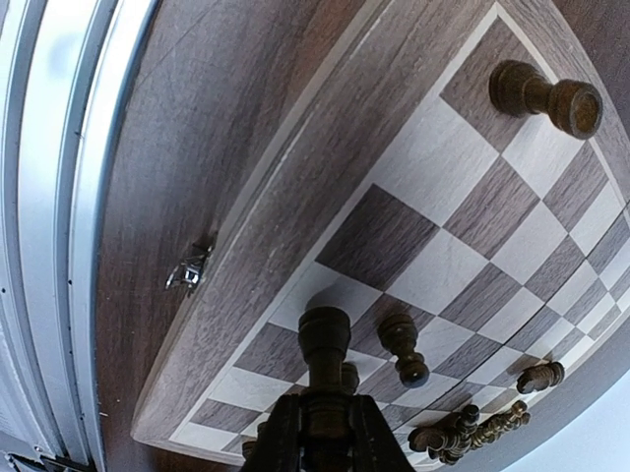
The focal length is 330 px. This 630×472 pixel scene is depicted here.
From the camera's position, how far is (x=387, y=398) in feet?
0.514

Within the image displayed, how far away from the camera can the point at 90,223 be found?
0.109 metres

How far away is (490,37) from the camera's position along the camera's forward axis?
0.073 m

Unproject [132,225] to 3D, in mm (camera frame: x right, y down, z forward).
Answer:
(-71, -3, 113)

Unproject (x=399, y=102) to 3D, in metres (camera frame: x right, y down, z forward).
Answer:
(0.021, -0.034, 0.081)

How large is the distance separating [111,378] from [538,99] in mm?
235

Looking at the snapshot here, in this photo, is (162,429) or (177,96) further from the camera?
(162,429)

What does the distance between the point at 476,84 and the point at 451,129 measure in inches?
0.60

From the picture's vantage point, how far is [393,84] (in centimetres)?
7.8

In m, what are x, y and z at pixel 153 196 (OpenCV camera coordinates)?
(-0.060, -0.013, 0.109)

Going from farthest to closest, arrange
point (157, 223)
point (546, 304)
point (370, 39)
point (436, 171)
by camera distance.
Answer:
1. point (546, 304)
2. point (157, 223)
3. point (436, 171)
4. point (370, 39)

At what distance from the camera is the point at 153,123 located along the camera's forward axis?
96mm

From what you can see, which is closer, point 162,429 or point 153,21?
point 153,21

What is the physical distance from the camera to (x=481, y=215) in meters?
0.103

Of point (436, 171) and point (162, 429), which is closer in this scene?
point (436, 171)

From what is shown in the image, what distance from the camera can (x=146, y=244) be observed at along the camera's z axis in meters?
0.118

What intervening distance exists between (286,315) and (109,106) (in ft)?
0.309

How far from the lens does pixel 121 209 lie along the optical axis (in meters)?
0.109

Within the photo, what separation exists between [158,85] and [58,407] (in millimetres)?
247

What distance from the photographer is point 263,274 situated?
103 mm

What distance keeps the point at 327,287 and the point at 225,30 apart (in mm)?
88

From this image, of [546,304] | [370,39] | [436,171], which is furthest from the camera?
[546,304]

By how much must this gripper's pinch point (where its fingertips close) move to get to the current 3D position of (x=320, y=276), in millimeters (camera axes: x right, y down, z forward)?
(-2, -41, 15)

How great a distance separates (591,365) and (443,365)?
0.296 meters

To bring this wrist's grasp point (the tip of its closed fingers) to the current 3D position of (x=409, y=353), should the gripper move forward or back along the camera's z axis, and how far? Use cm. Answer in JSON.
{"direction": "forward", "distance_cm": 1.9}

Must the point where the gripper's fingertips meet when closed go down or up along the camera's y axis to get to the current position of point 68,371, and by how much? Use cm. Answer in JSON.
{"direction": "down", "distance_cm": 3.1}

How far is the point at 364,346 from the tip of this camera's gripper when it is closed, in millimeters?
42
